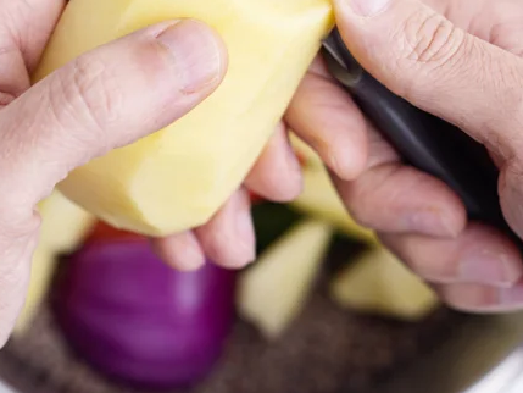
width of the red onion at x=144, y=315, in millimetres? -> Looks like 66 mm.
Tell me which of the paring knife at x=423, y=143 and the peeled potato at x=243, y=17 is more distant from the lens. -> The paring knife is more distant.
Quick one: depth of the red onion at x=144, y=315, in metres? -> Around 0.475 m.
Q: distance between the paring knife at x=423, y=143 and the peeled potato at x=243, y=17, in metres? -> Looks like 0.082 m.
